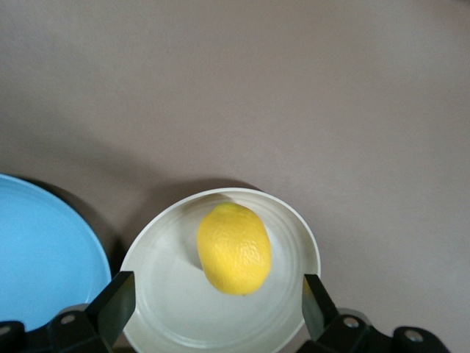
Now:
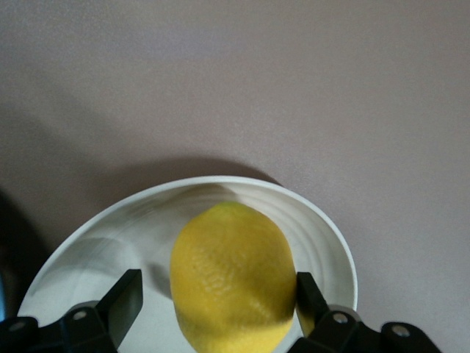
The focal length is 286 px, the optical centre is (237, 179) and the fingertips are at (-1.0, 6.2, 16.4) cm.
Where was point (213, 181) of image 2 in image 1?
[216, 192]
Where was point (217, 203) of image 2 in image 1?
[219, 205]
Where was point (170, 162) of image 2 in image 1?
[188, 183]
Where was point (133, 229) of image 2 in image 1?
[172, 226]
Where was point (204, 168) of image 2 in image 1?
[209, 185]
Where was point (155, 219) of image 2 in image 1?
[184, 219]
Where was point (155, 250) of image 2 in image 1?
[186, 238]
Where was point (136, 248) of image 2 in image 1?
[175, 237]
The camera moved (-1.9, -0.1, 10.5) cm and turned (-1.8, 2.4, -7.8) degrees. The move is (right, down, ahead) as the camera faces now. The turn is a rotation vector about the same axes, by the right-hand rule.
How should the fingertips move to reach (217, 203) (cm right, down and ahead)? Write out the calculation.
In image 1: (219, 205)
Lens distortion: small
Without the rotation = (219, 205) rotated by (1.8, -2.4, 7.8) degrees = (204, 193)
Parallax in x = 204 - 217 = -13 px
Pixels from centre = 204 - 237 = -33 px
Depth = (focal length · move right - pixels from centre · move ahead) / parallax = (286 · (-1.9) - (-33) · 10.5) / (-13) = (-543.4 - (-346.5)) / (-13) = -196.9 / (-13) = 15.1 cm
Right of the camera = (x - centre x) · depth / focal length = (217 - 237) · 15.1 / 286 = -1.1 cm
Down from the camera = (y - centre y) · depth / focal length = (203 - 179) · 15.1 / 286 = 1.3 cm
From the fingertips = (right, down, depth) - fingertips = (-1.1, 1.3, 15.1) - (-1.0, 6.2, 16.4) = (-0.1, -4.9, -1.3) cm
Is that point where the fingertips would close? no
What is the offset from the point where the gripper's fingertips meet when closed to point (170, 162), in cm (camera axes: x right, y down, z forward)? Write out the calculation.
In image 1: (188, 183)
Lens distortion: small
Without the rotation = (188, 183) rotated by (1.8, -2.4, 7.8) degrees = (176, 166)
Parallax in x = 176 - 170 = 6 px, too small to triangulate
Estimated depth ≈ 16.2 cm
Right of the camera = (x - centre x) · depth / focal length = (170 - 237) · 16.2 / 286 = -3.8 cm
Down from the camera = (y - centre y) · depth / focal length = (162 - 179) · 16.2 / 286 = -1.0 cm
From the fingertips = (right, down, depth) - fingertips = (-3.8, -1.0, 16.2) - (-1.0, 6.2, 16.4) = (-2.8, -7.2, -0.2) cm
Is that point where the fingertips would close? no
